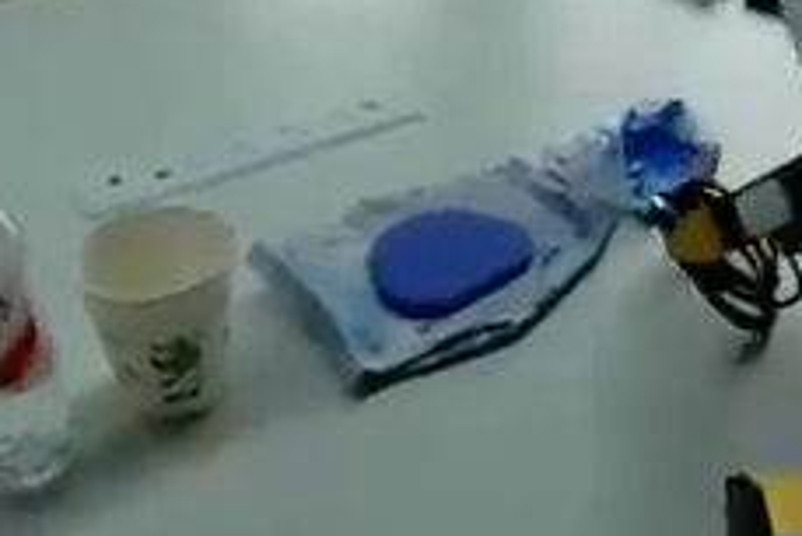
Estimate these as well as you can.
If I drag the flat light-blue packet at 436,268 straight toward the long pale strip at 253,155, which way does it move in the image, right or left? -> Left.
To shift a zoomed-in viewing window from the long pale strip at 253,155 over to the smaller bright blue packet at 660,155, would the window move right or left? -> Right.
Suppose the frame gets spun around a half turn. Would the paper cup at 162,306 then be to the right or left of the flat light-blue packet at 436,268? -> Right.
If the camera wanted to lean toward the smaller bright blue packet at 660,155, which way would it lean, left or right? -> Right.
